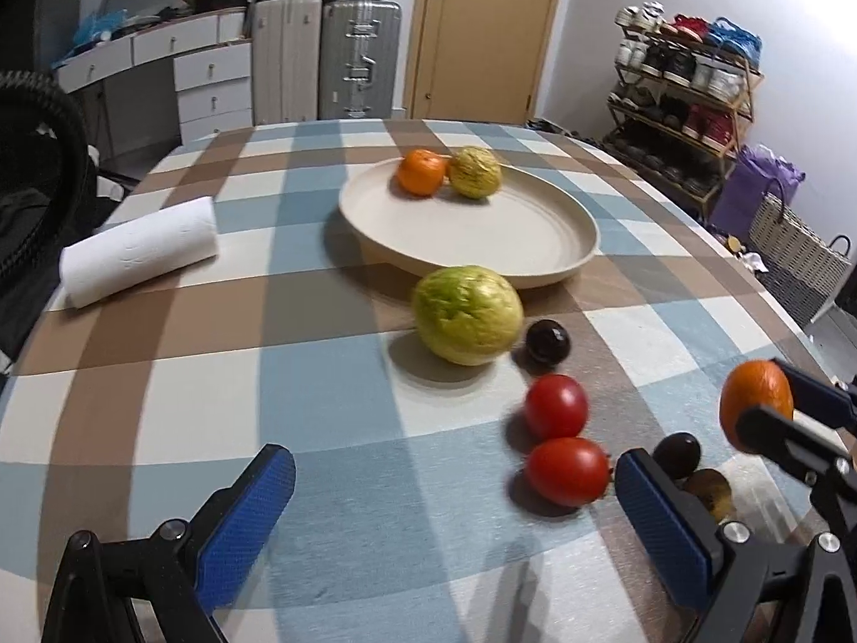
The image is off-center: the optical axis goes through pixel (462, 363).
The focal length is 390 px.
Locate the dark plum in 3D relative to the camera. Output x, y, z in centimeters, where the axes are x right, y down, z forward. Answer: (5.5, 0.2, 22.3)
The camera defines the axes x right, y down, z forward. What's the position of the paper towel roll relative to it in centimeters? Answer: (-23.6, -6.4, 21.2)
